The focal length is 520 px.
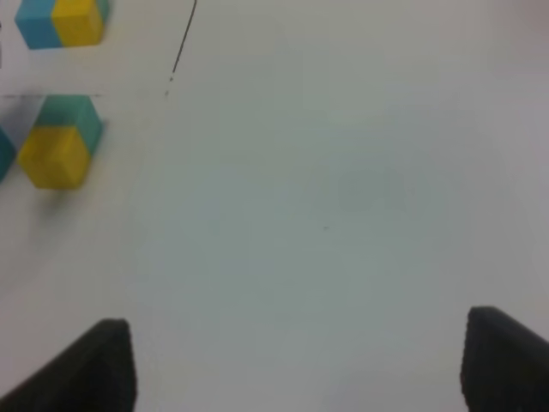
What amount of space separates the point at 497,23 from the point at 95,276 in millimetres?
474

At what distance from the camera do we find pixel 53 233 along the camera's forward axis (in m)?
0.424

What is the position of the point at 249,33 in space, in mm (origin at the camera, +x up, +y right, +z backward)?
(194, -26, -571)

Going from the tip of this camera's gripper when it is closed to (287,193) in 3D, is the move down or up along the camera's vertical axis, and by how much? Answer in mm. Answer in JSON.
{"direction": "up", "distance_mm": 44}

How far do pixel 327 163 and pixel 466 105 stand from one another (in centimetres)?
14.6

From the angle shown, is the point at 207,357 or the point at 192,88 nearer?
the point at 207,357

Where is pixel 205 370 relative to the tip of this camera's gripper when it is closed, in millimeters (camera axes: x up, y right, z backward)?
(-77, -50, -228)

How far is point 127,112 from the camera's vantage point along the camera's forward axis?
0.506 meters

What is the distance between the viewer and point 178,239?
16.23 inches

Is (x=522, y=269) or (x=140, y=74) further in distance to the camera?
(x=140, y=74)

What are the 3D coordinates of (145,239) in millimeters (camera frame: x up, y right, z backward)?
(-24, -102, -414)

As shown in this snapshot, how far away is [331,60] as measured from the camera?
1.750ft

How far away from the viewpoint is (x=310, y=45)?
55.1 cm

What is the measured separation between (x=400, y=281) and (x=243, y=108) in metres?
0.228

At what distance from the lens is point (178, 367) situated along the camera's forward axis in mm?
350

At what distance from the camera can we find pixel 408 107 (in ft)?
1.591

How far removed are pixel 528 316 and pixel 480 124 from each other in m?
0.185

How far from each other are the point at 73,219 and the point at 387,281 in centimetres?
25.9

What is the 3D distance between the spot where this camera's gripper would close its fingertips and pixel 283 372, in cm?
23.6

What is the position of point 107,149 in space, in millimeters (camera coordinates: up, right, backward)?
(55, -152, -478)

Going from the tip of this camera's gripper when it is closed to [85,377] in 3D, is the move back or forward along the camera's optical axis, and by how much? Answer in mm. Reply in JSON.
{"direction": "back", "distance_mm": 26}

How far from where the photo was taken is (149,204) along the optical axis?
436 millimetres

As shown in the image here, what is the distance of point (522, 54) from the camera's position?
0.520 metres

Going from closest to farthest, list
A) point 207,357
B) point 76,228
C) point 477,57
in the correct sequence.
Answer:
point 207,357 < point 76,228 < point 477,57

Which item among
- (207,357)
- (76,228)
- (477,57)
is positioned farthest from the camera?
(477,57)

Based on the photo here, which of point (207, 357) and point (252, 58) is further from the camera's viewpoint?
point (252, 58)

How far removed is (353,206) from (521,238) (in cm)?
12.7
